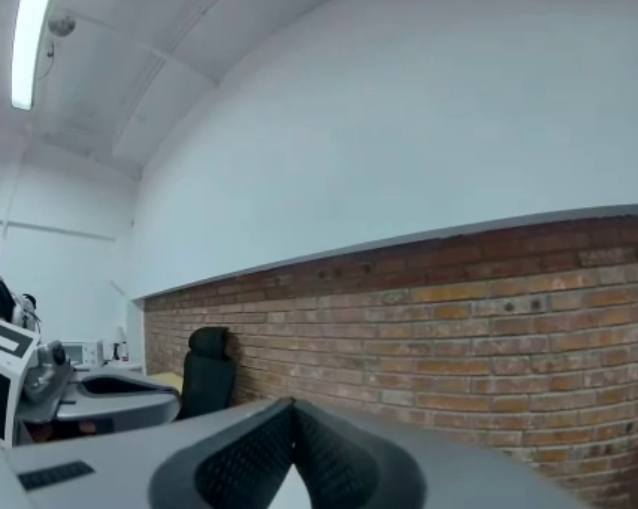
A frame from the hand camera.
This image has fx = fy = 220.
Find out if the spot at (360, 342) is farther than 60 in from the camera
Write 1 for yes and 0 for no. 0
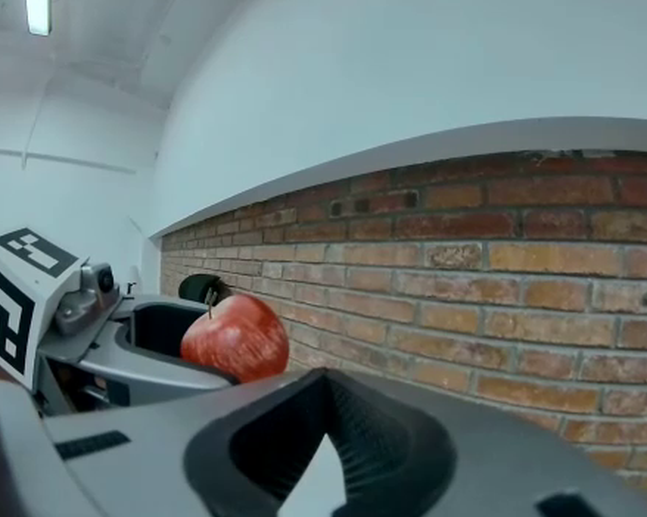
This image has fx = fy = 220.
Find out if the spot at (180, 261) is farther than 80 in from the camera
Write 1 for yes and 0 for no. 0
